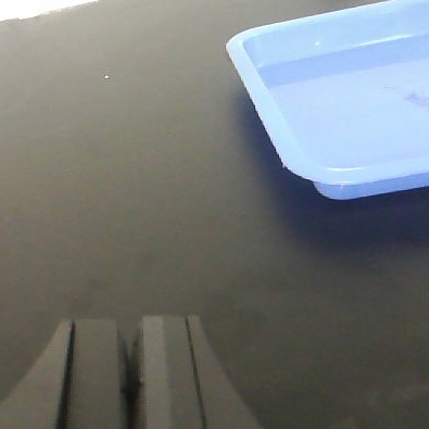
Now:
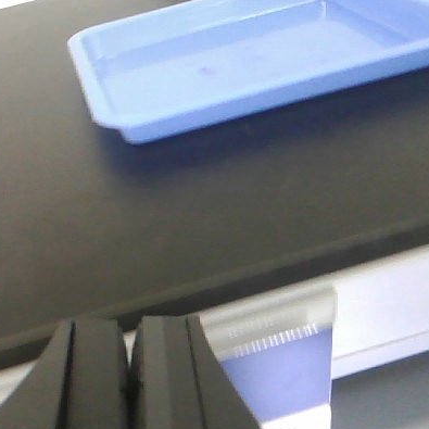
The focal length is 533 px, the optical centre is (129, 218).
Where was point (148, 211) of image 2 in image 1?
[369, 316]
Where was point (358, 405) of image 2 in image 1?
out of view
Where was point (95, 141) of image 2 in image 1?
[270, 187]
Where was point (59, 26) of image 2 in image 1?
[202, 20]
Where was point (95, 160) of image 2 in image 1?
[274, 216]
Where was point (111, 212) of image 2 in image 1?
[311, 308]
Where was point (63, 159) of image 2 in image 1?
[229, 208]
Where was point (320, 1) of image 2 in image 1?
out of view
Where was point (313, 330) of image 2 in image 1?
out of view
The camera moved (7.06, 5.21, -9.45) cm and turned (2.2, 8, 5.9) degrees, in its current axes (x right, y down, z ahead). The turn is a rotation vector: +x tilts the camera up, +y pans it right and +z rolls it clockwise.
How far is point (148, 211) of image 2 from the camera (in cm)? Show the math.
Same point in image 1: (369, 316)
Lens distortion: small
Without the rotation = (369, 316) rotated by (-2.2, -8, -5.9) degrees = (295, 311)
Shift in x = 295 − 148 = 147 px
Pixels from centre = 295 − 129 = 166 px
Depth = (focal length × move right − pixels from centre × move ahead) / shift = (533 × 7.06 − 166 × (-9.45)) / 147 = (3762.98 − (-1568.7)) / 147 = 5331.68 / 147 = 36.3 cm
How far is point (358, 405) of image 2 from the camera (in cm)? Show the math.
Same point in image 1: out of view, so can't triangulate
Depth by eye ≈ 107.0 cm
